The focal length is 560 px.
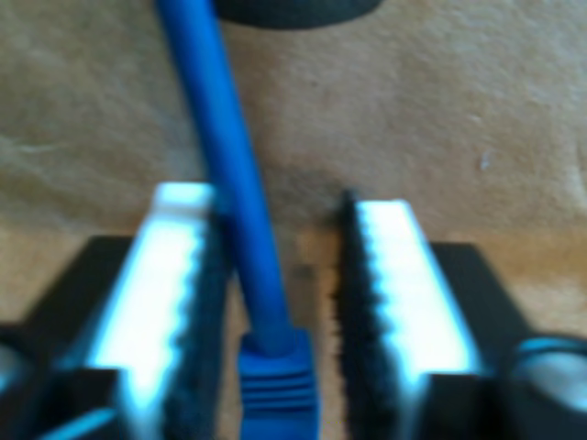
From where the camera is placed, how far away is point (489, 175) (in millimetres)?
89

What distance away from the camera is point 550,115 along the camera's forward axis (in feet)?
0.281

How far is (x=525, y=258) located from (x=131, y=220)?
0.066 meters

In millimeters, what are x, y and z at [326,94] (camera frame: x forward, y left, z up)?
(83, -4, 18)

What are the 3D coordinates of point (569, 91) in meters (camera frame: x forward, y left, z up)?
(0.085, -0.040, 0.019)

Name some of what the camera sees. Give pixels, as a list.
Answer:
- cable (230, 183)

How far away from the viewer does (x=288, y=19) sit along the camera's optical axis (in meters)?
0.078

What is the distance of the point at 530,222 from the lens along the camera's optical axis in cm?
9.2

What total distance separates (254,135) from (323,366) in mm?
44

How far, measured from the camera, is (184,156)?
0.089 m

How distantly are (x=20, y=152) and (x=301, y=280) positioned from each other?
1.94 inches

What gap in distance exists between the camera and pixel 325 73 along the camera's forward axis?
3.21 inches

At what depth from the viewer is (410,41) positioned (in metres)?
0.080

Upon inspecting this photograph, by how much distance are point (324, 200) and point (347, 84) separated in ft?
0.060

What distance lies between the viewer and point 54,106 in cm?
8.6
